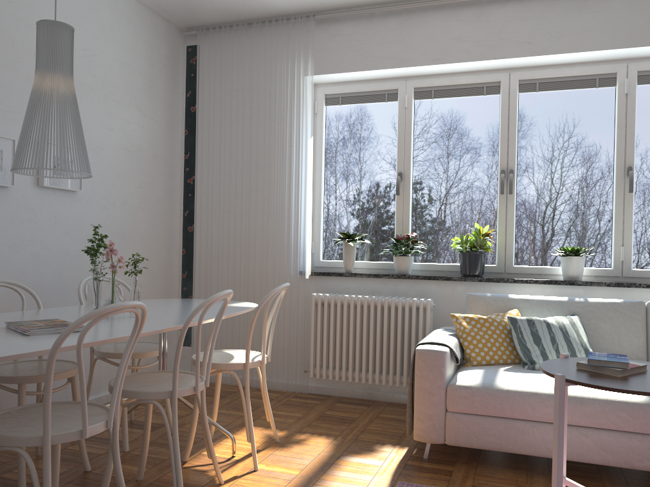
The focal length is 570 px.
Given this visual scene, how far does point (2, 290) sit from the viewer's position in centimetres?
318

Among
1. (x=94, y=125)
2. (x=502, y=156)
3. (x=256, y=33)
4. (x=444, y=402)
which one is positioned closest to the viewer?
(x=444, y=402)

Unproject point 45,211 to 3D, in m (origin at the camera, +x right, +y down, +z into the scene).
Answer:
(-1.69, -0.20, 3.46)

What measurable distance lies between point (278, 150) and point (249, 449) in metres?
2.27

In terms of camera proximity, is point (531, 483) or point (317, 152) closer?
point (531, 483)

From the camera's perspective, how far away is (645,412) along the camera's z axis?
2.61m

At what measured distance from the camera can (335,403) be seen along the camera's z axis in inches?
161

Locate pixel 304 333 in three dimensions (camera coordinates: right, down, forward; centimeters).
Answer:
(-16, 68, 431)

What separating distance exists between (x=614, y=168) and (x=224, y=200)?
2.86 metres

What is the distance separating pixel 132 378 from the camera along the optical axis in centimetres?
251

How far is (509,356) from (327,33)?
2728 mm

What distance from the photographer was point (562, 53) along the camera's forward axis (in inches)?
151

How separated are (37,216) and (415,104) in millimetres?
2767

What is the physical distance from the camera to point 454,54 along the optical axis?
406 centimetres

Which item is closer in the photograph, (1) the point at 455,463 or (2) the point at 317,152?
(1) the point at 455,463

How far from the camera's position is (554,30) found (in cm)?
384

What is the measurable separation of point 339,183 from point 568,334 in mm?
2117

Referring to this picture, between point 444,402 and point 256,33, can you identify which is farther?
point 256,33

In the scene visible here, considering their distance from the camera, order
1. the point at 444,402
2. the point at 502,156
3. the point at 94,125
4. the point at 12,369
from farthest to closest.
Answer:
the point at 502,156
the point at 94,125
the point at 444,402
the point at 12,369

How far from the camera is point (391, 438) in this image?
10.9ft

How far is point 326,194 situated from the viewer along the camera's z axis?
464 cm

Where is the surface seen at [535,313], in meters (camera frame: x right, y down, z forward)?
(1.29, 0.43, 3.49)

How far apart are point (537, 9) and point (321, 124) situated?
1.75 m
